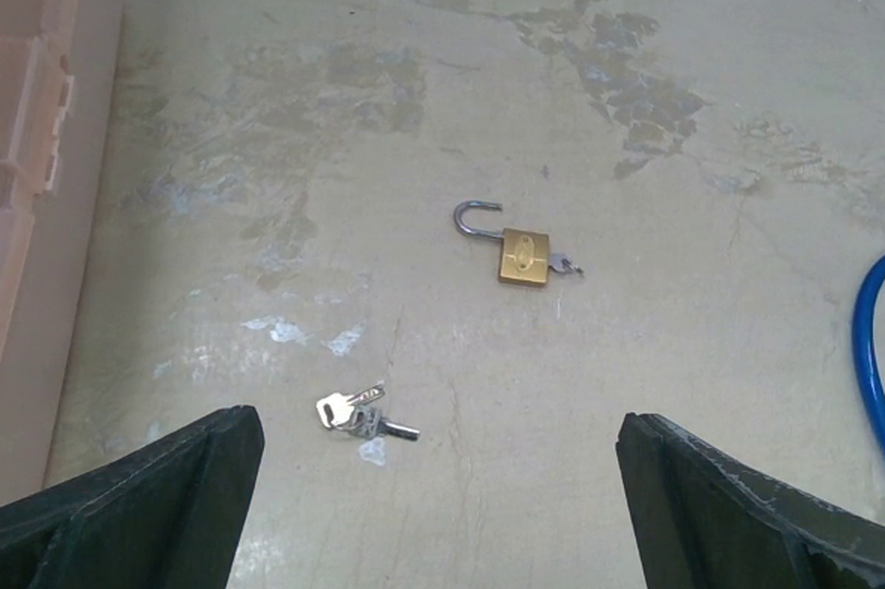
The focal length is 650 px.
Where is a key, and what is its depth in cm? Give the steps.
Pixel: (338, 406)
Opposite edges: (321, 418), (383, 387)
Size in the image = sqrt((383 - 321)**2 + (418 - 387)**2) = 69 px
Physical size ~ 4.0 cm
Depth = focal length * physical size / size in the image = 650 * 4.0 / 69 = 37.7 cm
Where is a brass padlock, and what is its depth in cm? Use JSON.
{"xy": [527, 260], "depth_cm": 42.8}
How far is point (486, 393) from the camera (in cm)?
40.1
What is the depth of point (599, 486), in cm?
39.0
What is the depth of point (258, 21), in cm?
48.2
